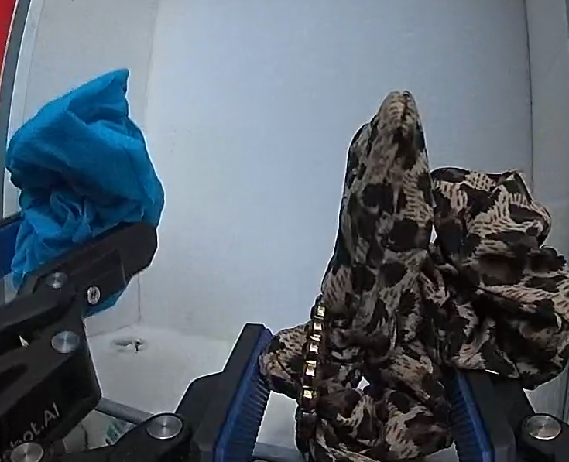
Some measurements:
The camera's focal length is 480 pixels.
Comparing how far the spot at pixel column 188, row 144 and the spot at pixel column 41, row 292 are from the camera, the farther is the spot at pixel column 188, row 144.
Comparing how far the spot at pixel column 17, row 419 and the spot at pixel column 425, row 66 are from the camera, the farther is the spot at pixel column 425, row 66.
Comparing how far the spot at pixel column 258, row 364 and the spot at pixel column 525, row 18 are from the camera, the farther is the spot at pixel column 525, row 18.
